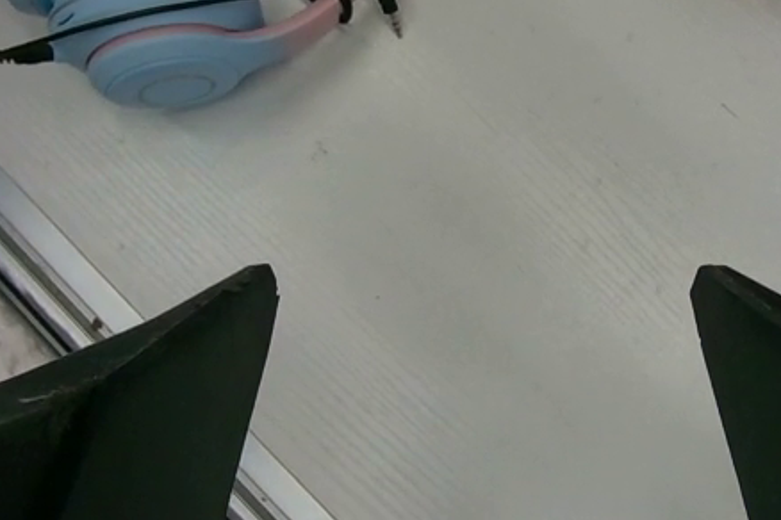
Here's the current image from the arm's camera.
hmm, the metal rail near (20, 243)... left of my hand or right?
left
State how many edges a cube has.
Twelve edges
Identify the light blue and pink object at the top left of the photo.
It is a pair of headphones, only partly in view.
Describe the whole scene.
Two dark gripper fingers reach in from the lower corners over a pale, grained surface that is mostly empty. Blue and pink headphones lie at the top left with a black cable and a plug nearby. A shiny metal rail runs diagonally along the lower left edge of the surface.
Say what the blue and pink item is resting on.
A pale, grained flat surface
